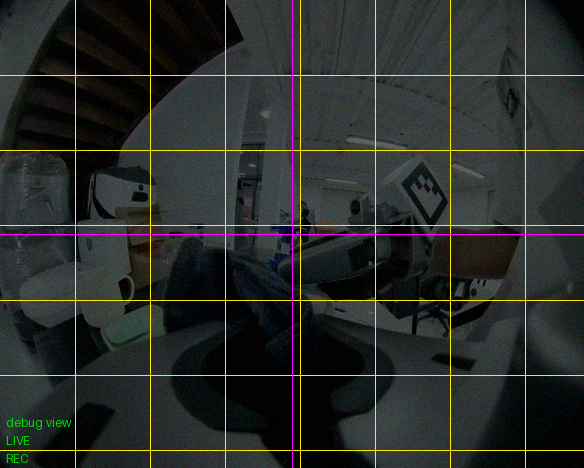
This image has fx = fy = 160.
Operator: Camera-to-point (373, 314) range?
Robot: approx. 6.2 ft
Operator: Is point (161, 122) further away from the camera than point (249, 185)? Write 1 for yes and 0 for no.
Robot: 0
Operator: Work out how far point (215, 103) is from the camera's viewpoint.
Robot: approx. 3.5 ft
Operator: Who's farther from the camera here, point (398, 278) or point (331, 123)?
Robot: point (331, 123)
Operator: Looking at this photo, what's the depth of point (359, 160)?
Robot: approx. 13.3 ft
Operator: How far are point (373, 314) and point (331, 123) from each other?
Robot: approx. 10.5 ft
